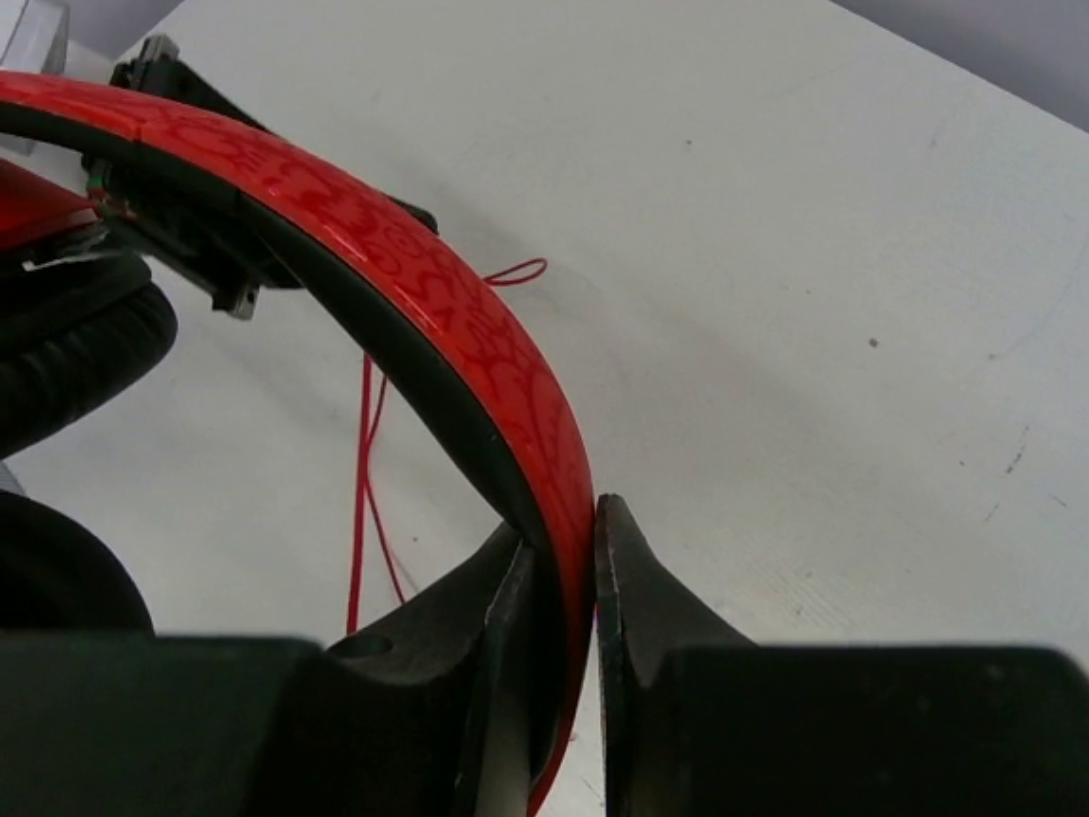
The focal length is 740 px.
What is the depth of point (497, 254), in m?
0.556
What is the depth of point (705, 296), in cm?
51.7
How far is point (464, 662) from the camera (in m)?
0.069
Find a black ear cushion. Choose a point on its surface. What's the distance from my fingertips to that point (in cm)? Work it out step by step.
Where the fingertips would meet: pixel (575, 509), depth ≈ 14.9 cm
Black ear cushion: pixel (82, 366), depth ≈ 12.4 cm
Ahead = object depth - fingertip depth = 12.4 - 14.9 = -2.5 cm
Right of the fingertips ≈ -8.2 cm
Down from the fingertips ≈ -2.7 cm
Distance = √(ahead² + right² + down²) = √((-2.5)² + (-8.2)² + (-2.7)²) = 9.0 cm
